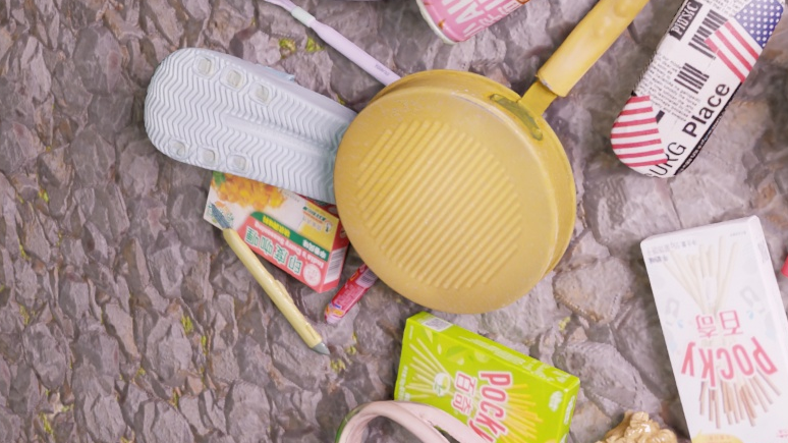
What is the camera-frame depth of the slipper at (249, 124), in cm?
82.8
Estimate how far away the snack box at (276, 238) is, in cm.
86.3
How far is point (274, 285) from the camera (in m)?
0.855
